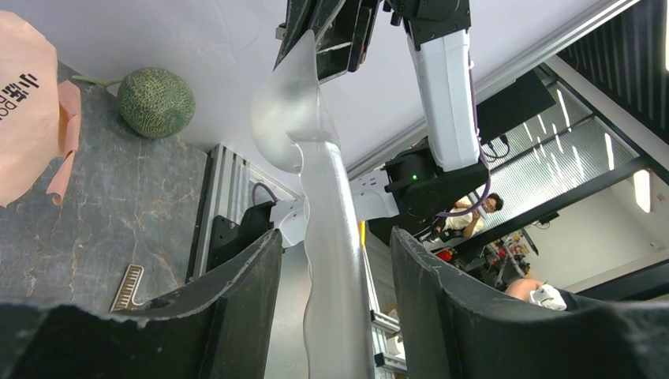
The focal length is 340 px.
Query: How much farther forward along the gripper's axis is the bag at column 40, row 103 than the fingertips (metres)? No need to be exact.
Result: 0.16 m.
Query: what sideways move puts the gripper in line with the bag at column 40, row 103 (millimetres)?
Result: Left by 255 mm.
